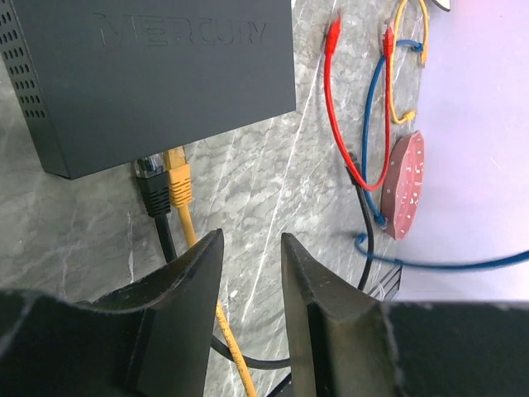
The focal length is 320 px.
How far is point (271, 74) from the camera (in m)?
0.200
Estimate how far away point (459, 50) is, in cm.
59.8
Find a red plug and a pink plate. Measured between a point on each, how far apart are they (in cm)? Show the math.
Red plug: at (335, 29), depth ≈ 29.2 cm
Pink plate: at (395, 198), depth ≈ 50.8 cm
Gap across the image ≈ 20.9 cm
Depth gap = 50.8 - 29.2 = 21.6 cm
Distance = sqrt(gap across the image^2 + depth gap^2) = sqrt(20.9^2 + 21.6^2) = 30.1 cm
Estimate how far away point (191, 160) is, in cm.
19.4
